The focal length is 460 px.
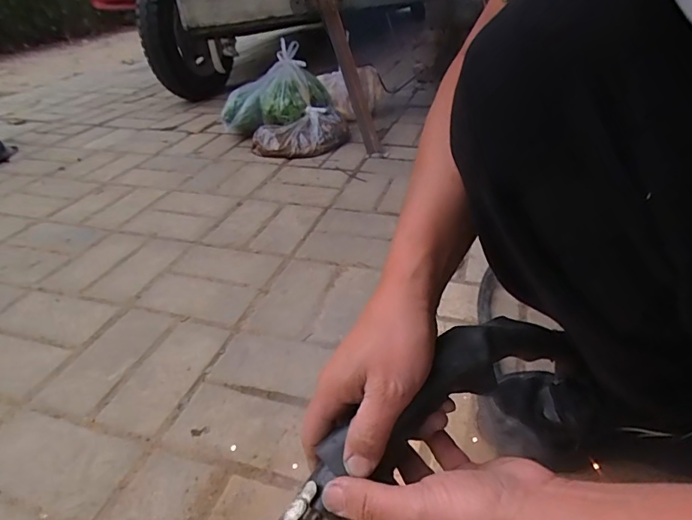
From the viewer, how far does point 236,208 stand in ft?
3.254

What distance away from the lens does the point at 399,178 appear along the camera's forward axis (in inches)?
42.88

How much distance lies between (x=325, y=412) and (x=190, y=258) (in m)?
0.623

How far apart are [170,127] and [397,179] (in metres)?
0.792

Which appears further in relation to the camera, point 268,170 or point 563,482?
point 268,170

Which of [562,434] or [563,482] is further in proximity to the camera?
[562,434]

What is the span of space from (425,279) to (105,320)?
0.597m

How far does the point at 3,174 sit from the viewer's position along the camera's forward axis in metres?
1.208

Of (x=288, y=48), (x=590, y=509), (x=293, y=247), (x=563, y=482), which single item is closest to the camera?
(x=590, y=509)

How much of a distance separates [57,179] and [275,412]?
0.967m

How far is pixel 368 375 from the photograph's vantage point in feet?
0.893

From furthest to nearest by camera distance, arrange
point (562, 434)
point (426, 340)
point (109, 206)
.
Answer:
1. point (109, 206)
2. point (562, 434)
3. point (426, 340)

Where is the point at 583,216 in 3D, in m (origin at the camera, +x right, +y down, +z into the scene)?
(0.129, -0.023, 0.248)

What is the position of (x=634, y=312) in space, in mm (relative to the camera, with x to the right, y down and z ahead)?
(179, 32, 284)

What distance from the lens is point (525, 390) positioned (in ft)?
1.610

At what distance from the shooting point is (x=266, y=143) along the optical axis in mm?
1199

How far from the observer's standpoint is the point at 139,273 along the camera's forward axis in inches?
31.83

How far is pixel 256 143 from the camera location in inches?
48.01

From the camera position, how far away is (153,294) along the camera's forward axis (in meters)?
0.753

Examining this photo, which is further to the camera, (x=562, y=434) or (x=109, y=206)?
(x=109, y=206)

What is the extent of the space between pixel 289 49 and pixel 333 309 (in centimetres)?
88.7

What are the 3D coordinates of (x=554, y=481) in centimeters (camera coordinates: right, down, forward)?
(11.0, 11.7, 24.1)

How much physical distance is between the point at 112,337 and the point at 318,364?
31.2cm
